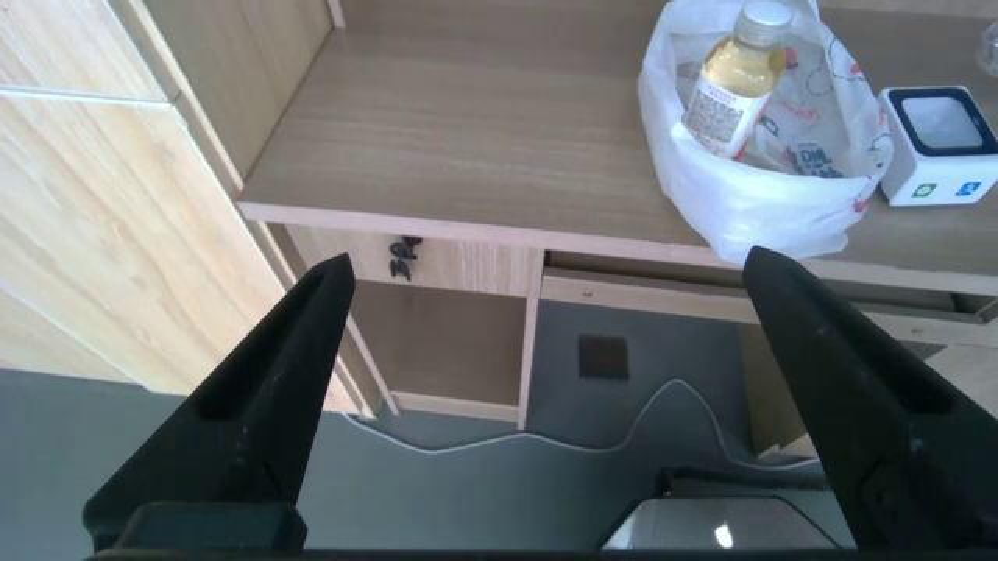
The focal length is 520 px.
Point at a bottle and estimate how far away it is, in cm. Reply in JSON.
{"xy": [746, 61], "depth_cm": 39.8}
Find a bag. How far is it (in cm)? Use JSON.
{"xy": [785, 208], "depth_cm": 38.9}
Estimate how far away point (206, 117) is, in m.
0.446
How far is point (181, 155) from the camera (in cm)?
46.0
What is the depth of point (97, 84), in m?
0.408
